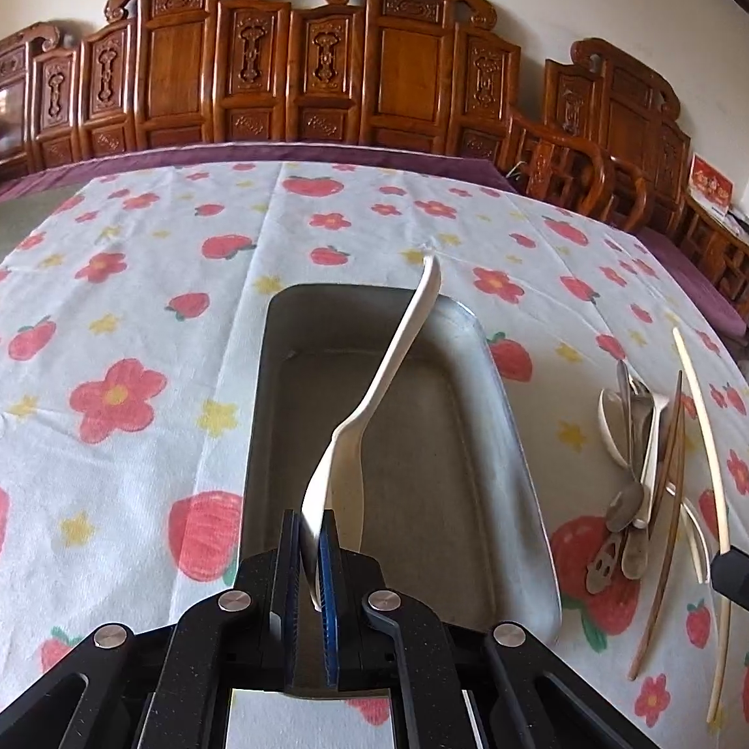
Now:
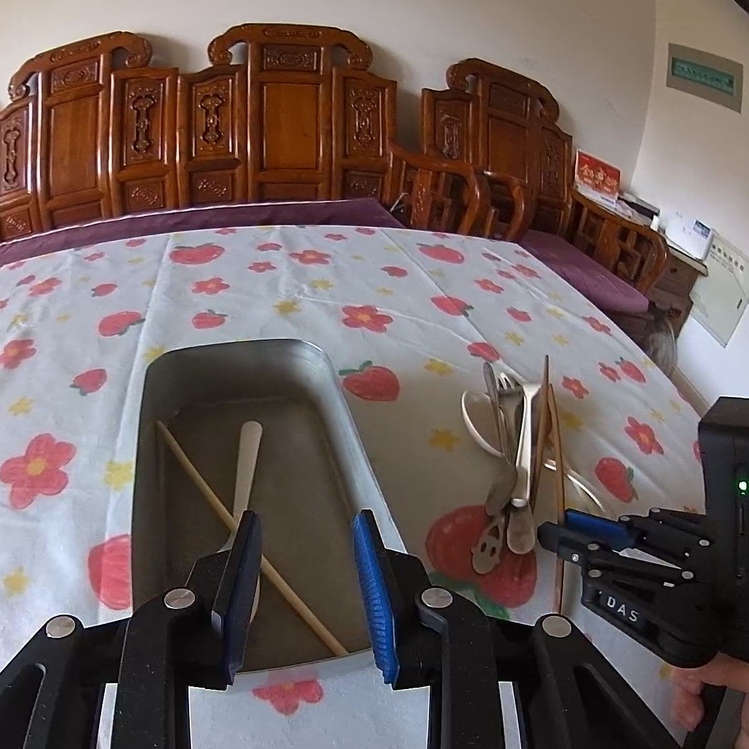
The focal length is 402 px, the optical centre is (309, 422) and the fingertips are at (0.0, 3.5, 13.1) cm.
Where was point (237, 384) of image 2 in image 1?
[366, 333]
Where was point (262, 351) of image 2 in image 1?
[402, 300]
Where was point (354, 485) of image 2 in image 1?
[492, 472]
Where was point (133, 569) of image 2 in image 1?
[241, 533]
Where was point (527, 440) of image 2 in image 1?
[653, 456]
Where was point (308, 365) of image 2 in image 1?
[450, 326]
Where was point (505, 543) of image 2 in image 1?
[619, 564]
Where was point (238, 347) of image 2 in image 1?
[373, 291]
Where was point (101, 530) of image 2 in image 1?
[189, 482]
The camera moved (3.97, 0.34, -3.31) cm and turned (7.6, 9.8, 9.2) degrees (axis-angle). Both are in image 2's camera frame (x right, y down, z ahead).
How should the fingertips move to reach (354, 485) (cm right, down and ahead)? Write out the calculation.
Match in image 1: (492, 472)
Lens distortion: too large to triangulate
Estimated depth ≈ 23.5 cm
Right of the camera = (x - centre x) · depth / focal length = (354 - 309) · 23.5 / 402 = 2.6 cm
Down from the camera = (y - centre y) · depth / focal length = (485 - 422) · 23.5 / 402 = 3.7 cm
From the fingertips = (right, down, depth) - fingertips = (2.6, 3.7, 23.5) - (0.0, 3.5, 13.1) = (2.6, 0.2, 10.4) cm
Would closing now pinch that exact spot? no
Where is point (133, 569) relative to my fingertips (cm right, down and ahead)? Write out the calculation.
Match in image 1: (241, 533)
Lens distortion: too large to triangulate
Estimated depth ≈ 15.3 cm
Right of the camera ≈ -7.6 cm
Down from the camera ≈ 6.3 cm
From the fingertips = (right, down, depth) - fingertips = (-7.6, 6.3, 15.3) - (0.0, 3.5, 13.1) = (-7.6, 2.8, 2.2) cm
Would closing now pinch that exact spot? no
